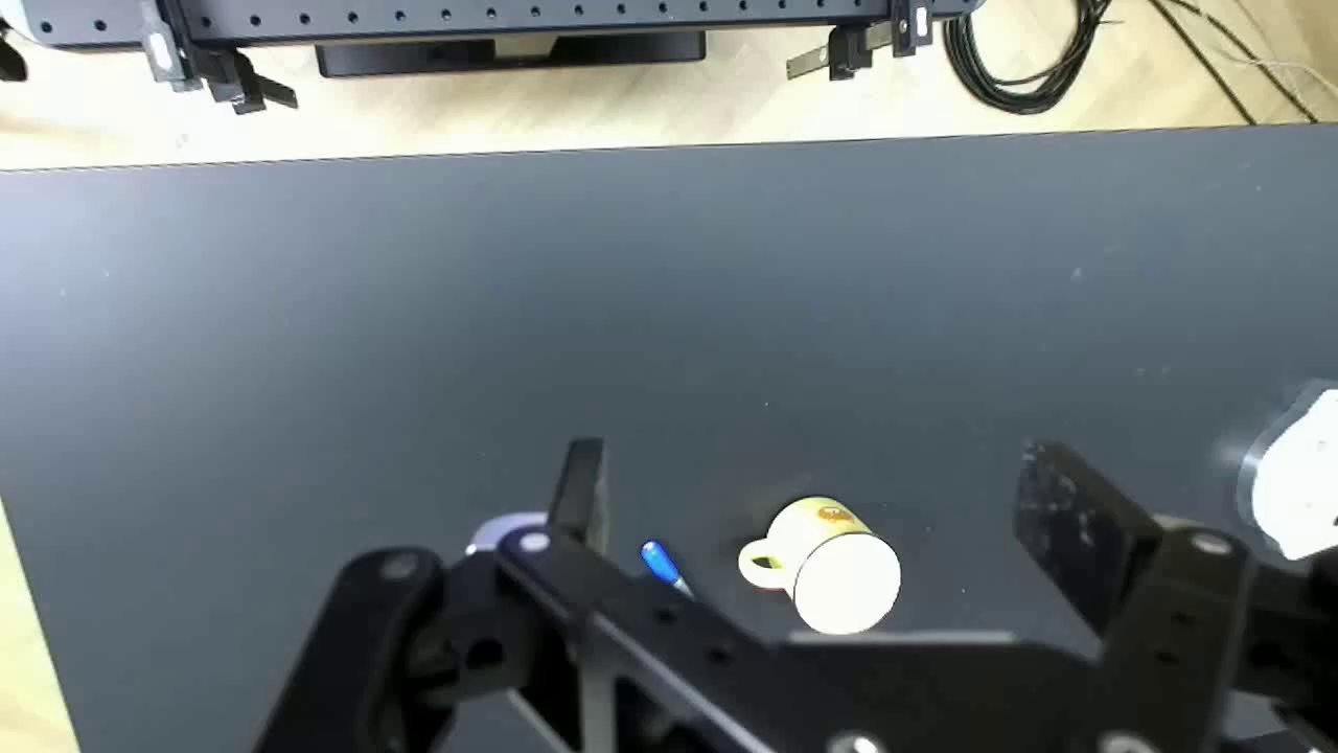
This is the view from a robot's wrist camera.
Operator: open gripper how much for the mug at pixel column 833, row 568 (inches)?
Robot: 4.7 in or so.
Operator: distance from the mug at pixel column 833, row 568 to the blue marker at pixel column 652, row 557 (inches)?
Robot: About 6.1 in.
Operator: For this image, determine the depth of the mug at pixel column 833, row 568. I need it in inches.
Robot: About 24.0 in from the camera.
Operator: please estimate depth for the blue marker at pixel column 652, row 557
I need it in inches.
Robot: Maybe 26.1 in.
